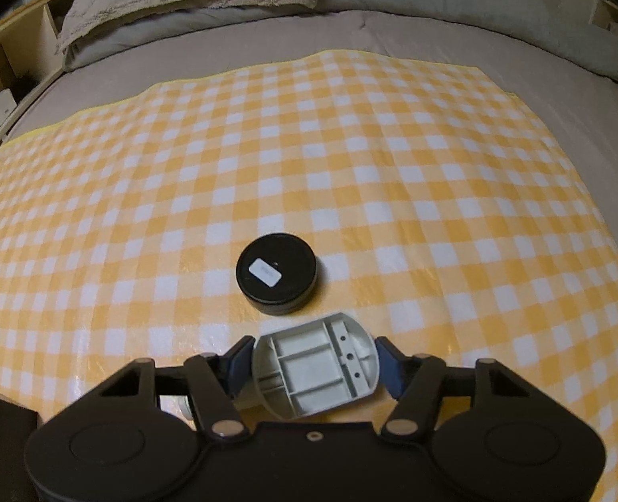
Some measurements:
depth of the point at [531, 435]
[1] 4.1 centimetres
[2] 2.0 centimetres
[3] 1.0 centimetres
1
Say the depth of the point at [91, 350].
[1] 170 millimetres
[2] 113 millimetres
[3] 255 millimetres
1
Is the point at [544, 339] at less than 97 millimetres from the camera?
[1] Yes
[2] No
2
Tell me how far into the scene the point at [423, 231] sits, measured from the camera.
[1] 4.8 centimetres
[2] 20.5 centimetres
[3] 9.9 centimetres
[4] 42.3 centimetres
2
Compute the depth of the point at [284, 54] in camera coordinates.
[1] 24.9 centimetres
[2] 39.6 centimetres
2
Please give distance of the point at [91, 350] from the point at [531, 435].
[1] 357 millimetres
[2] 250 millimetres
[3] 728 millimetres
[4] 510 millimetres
2
